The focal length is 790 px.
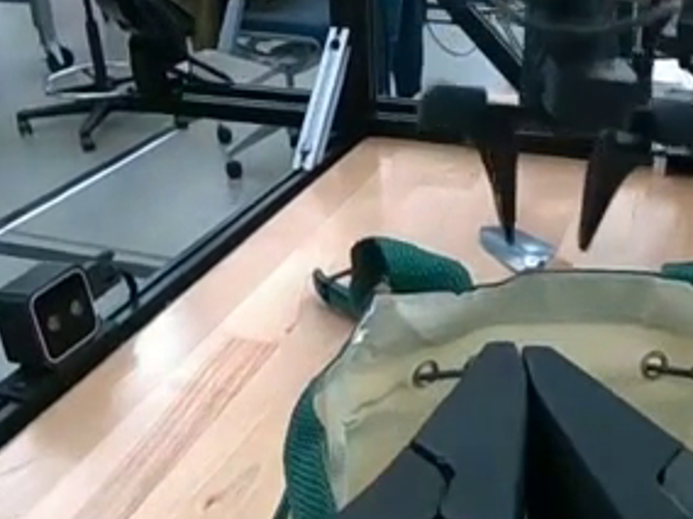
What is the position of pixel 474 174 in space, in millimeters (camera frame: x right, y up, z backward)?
(117, 77, -705)

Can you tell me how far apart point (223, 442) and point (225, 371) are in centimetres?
6.3

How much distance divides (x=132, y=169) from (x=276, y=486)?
267.7 centimetres

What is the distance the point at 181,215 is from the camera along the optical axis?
2.56 meters

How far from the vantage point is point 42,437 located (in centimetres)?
42.3

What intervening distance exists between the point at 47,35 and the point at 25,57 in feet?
1.29

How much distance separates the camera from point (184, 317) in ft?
1.70

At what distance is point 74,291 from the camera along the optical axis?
467mm

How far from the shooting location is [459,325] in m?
0.23

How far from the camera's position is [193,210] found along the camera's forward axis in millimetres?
2597

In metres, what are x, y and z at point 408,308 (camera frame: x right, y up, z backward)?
(0.019, -0.014, -0.235)

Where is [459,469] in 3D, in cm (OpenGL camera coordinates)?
(1.0, -1.8, -6.9)

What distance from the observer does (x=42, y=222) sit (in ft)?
8.40

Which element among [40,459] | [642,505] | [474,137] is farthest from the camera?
[474,137]

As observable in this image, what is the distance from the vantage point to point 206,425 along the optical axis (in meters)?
0.42

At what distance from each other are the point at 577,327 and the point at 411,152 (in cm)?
53.2

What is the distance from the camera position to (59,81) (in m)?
3.69

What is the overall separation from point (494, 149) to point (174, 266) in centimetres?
23.8

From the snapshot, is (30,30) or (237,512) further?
(30,30)

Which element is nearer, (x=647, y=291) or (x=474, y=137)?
(x=647, y=291)

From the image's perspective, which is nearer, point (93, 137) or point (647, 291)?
point (647, 291)

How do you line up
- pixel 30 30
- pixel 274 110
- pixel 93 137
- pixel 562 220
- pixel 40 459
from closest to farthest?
pixel 40 459, pixel 562 220, pixel 274 110, pixel 93 137, pixel 30 30

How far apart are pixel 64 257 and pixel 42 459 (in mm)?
2048
